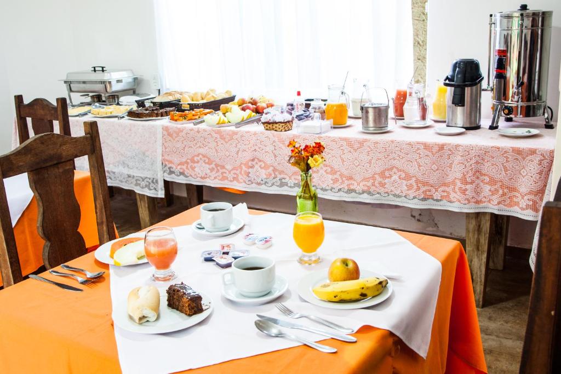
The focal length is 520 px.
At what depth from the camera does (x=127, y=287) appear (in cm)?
108

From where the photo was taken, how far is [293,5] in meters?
3.17

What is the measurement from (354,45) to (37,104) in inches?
67.4

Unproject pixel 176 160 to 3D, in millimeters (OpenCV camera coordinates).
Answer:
(-584, -150, 2936)

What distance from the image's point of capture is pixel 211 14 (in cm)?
355

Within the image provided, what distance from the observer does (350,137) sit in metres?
2.38

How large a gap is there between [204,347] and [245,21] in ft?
9.41

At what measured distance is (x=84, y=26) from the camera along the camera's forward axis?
431 cm

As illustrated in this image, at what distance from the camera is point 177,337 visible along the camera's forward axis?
89 cm

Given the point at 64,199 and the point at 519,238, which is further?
the point at 519,238

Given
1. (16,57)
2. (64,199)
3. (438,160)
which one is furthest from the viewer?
(16,57)

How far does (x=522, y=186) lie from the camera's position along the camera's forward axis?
6.74ft

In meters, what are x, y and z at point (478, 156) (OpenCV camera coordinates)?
(0.80, -0.12, 2.11)

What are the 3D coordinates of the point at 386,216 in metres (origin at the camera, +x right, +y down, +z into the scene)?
(0.61, 0.17, 3.00)

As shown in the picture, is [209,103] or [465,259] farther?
[209,103]

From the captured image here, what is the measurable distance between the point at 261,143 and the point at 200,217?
128cm

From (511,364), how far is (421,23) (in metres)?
1.76

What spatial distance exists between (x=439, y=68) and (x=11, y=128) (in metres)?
4.22

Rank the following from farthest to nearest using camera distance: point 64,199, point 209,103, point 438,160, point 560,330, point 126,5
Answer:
point 126,5 → point 209,103 → point 438,160 → point 64,199 → point 560,330

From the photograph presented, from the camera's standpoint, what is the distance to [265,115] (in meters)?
2.71

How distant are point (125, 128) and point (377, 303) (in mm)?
2448

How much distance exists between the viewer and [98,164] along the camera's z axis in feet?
5.49

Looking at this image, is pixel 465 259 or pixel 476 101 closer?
pixel 465 259
